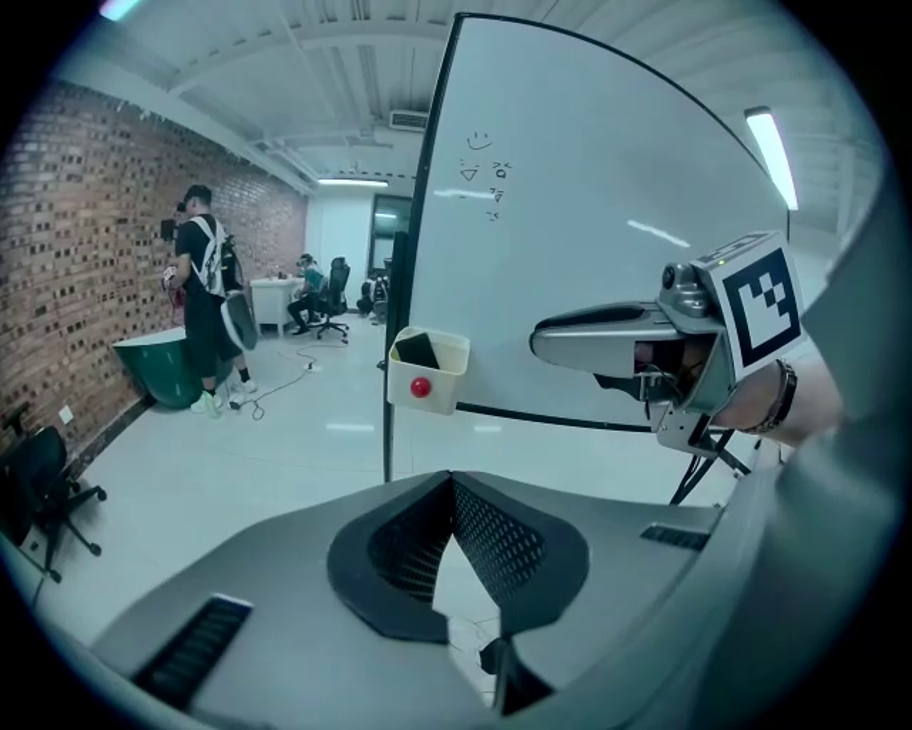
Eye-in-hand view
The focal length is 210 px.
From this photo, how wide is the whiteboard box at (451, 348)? 11.1 cm
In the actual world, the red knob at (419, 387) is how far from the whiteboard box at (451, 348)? 11.3 cm
